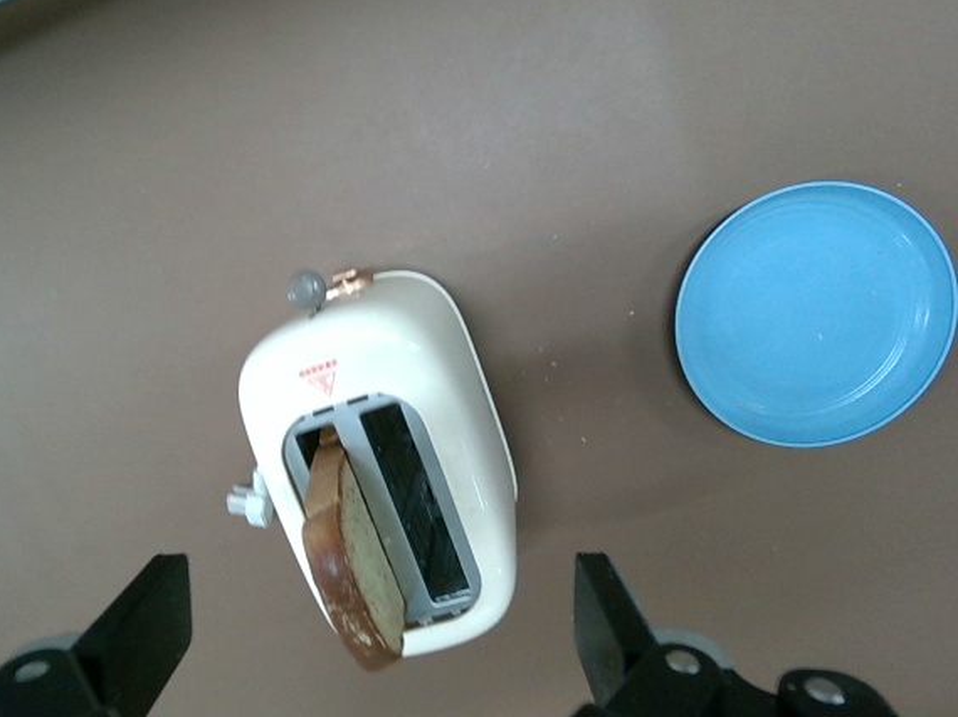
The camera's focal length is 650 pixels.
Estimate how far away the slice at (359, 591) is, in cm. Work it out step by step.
True span ≈ 11.2 cm
Endpoints: (310, 465), (388, 663)
Span in pixels = sqrt((388 - 310)^2 + (663 - 465)^2) = 213 px
Depth = focal length * true span / span in pixels = 650 * 11.2 / 213 = 34.2 cm
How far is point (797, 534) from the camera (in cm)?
53.2
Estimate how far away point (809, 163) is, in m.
0.479
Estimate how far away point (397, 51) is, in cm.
49.5
